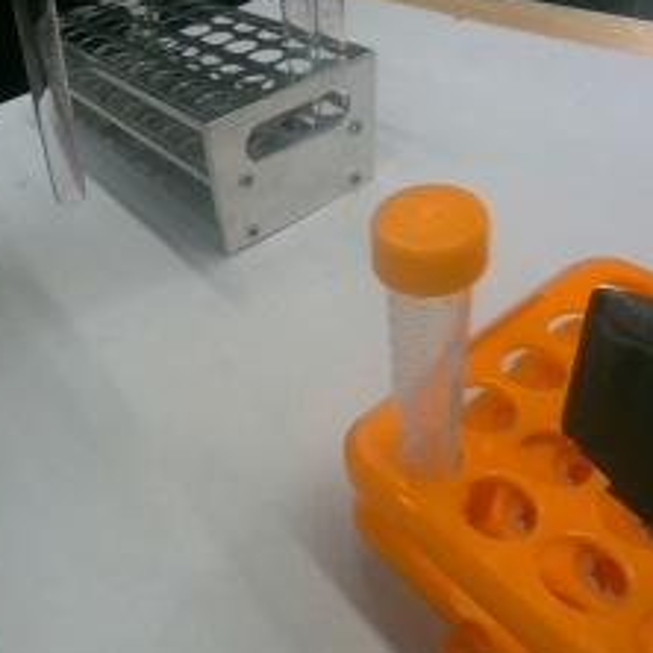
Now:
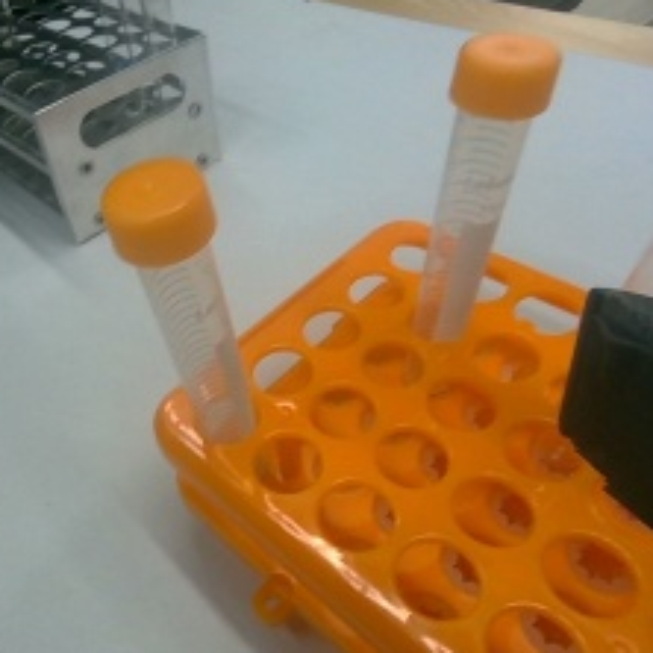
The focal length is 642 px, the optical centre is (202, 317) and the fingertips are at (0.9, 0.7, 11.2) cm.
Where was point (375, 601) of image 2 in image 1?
out of view
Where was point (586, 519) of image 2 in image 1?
out of view
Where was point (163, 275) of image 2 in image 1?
[418, 305]
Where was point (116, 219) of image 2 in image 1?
[386, 245]
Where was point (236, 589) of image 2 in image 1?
[416, 629]
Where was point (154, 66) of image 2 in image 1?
[324, 82]
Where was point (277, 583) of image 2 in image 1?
[471, 631]
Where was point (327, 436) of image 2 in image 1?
[540, 483]
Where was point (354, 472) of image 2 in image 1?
[577, 526]
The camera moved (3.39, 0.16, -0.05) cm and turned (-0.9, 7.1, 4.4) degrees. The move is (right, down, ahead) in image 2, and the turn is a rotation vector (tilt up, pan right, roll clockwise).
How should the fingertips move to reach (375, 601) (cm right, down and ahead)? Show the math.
Match in image 1: out of view, so can't triangulate
Depth ≈ 13.9 cm
Right of the camera = (x - centre x) × depth / focal length = (375 - 202) × 13.9 / 642 = 3.7 cm
Down from the camera = (y - centre y) × depth / focal length = (601 - 317) × 13.9 / 642 = 6.1 cm
Offset = (right, down, depth) - fingertips = (3.7, 6.1, 13.9) - (0.9, 0.7, 11.2) = (2.8, 5.4, 2.7) cm
If I closed now, would that point be between the fingertips? no
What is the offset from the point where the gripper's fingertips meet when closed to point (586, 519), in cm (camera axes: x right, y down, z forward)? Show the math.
Match in image 1: out of view, so can't triangulate
Depth ≈ 14.5 cm
Right of the camera = (x - centre x) × depth / focal length = (586 - 202) × 14.5 / 642 = 8.7 cm
Down from the camera = (y - centre y) × depth / focal length = (519 - 317) × 14.5 / 642 = 4.6 cm
Offset = (right, down, depth) - fingertips = (8.7, 4.6, 14.5) - (0.9, 0.7, 11.2) = (7.8, 3.9, 3.3) cm
If I closed now, would that point be between the fingertips? no
